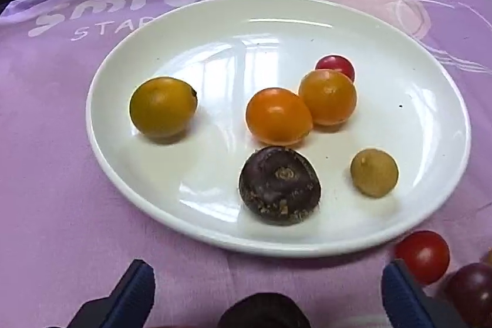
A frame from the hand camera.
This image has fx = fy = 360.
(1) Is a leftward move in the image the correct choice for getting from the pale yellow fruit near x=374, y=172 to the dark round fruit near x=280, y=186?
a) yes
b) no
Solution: a)
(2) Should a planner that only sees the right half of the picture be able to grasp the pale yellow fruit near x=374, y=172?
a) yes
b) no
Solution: a)
